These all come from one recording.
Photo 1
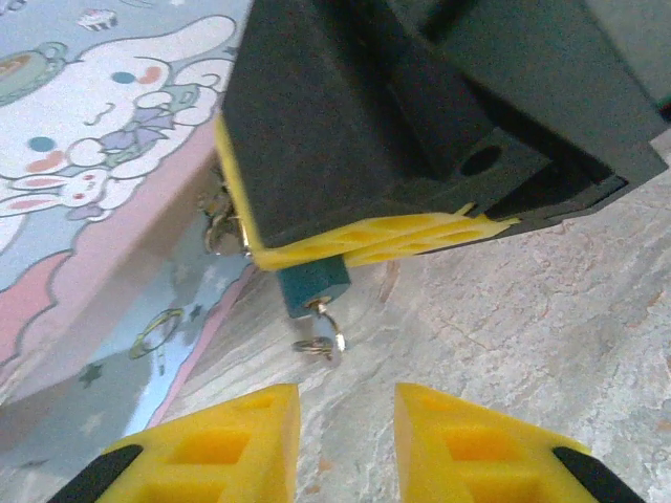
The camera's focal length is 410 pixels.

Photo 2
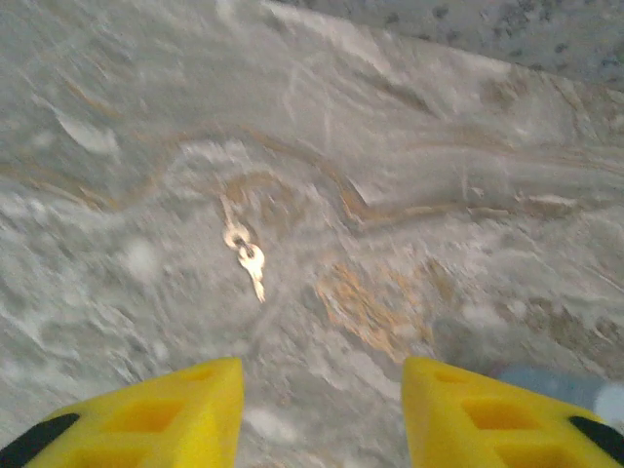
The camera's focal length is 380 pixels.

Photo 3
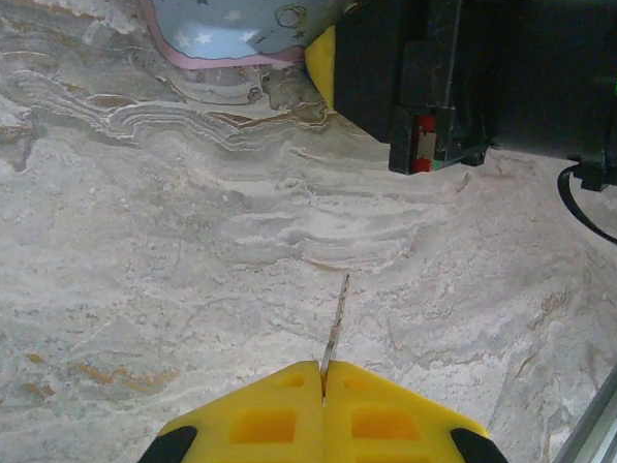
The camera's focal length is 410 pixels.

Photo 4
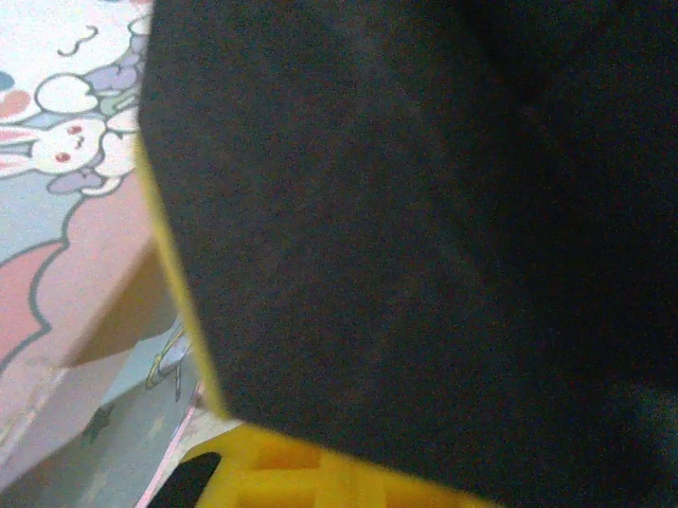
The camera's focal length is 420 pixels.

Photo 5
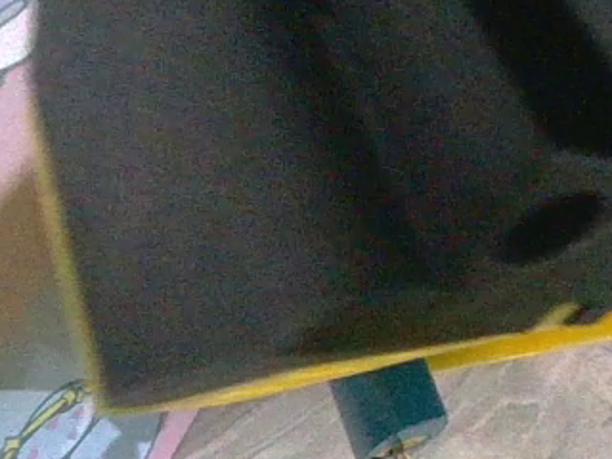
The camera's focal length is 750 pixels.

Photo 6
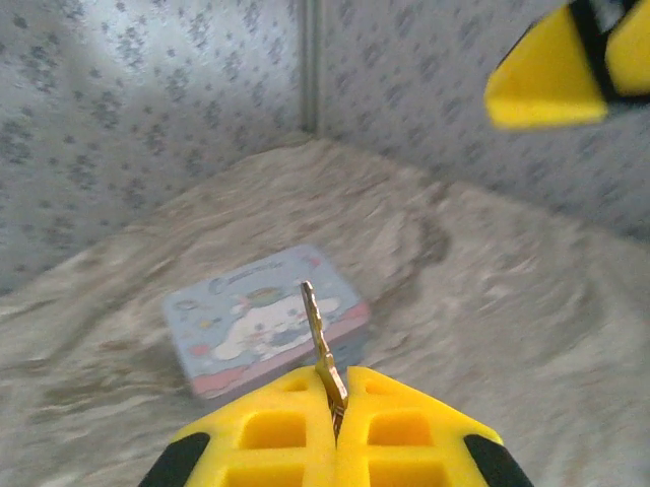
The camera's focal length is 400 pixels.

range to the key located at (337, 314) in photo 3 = 19.1 centimeters
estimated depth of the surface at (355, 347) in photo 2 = 22.8 centimeters
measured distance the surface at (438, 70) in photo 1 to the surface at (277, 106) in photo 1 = 3.0 centimeters
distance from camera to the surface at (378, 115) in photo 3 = 16.7 centimeters
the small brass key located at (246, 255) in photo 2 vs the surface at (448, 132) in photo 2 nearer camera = the small brass key located at (246, 255) in photo 2
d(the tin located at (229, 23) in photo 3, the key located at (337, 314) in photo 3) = 13.3 centimeters
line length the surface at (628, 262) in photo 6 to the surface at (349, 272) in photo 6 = 40.4 centimeters
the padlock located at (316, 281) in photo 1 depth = 10.2 centimeters
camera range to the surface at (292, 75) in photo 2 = 23.8 centimeters
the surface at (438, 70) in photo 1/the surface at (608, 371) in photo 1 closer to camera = the surface at (438, 70) in photo 1
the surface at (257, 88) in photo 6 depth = 73.7 centimeters
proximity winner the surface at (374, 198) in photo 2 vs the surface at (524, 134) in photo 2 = the surface at (374, 198) in photo 2
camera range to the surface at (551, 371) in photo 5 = 14.0 centimeters
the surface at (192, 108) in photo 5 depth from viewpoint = 4.4 centimeters
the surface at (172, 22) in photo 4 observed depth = 3.9 centimeters
